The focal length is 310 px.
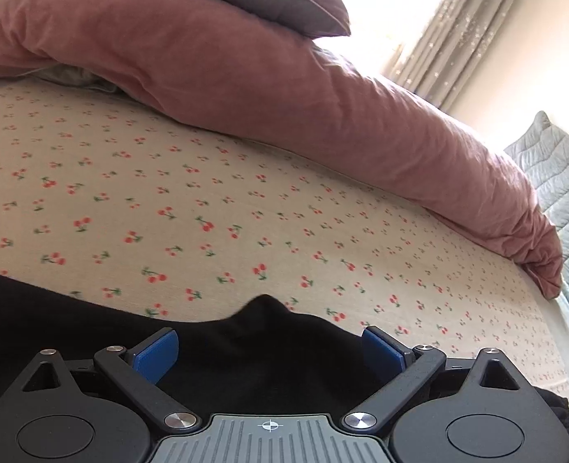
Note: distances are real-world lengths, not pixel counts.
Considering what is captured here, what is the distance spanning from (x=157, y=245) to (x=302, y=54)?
31.8cm

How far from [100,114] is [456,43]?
242.8 centimetres

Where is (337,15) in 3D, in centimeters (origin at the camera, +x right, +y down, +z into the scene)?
(8.1, -32.4, 37.3)

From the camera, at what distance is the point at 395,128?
1.393 ft

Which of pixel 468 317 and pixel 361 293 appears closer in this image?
pixel 361 293

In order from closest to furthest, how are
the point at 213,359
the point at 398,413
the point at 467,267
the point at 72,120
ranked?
the point at 398,413, the point at 213,359, the point at 72,120, the point at 467,267

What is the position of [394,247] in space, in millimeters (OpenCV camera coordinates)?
(147, 20, 392)

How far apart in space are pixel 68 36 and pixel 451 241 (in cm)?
71.3

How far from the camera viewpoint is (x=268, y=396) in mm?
163

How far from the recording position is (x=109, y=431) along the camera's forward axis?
0.046m

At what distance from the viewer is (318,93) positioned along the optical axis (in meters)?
0.373

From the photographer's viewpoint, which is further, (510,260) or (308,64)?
(510,260)

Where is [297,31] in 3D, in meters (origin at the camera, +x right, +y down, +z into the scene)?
(0.024, -0.323, 0.419)

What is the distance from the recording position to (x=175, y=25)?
0.301 metres

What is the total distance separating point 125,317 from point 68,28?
0.383 metres

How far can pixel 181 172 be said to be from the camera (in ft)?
0.984

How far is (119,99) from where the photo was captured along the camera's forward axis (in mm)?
368

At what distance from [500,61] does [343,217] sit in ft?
7.958

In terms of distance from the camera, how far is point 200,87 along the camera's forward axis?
34.1 cm

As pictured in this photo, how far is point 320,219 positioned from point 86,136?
0.284 metres

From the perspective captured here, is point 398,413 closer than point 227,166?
Yes

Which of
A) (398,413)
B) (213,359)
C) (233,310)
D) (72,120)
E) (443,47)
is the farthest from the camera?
(443,47)

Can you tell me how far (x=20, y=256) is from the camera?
15.4 cm
